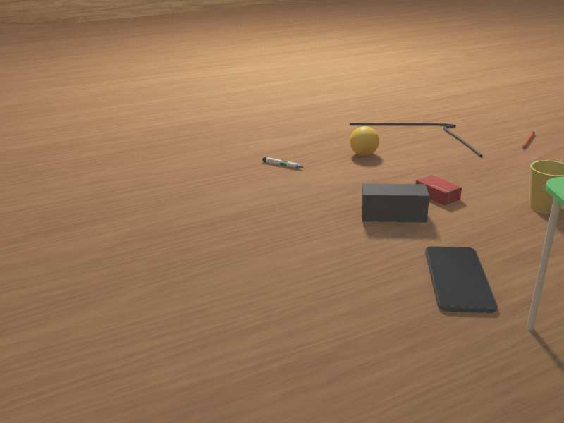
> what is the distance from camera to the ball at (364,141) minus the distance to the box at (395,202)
roughly 26.4 centimetres
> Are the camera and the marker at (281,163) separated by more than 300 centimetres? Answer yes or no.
no
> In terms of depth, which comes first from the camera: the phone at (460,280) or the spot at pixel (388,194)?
the phone at (460,280)
